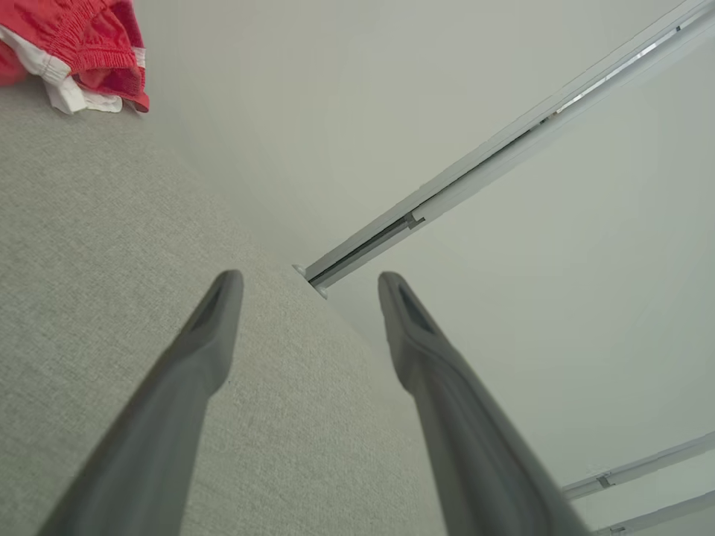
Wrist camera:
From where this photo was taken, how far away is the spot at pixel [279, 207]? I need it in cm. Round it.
71 centimetres.
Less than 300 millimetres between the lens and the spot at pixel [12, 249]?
Yes.
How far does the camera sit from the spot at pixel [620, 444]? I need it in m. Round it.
1.07 metres.
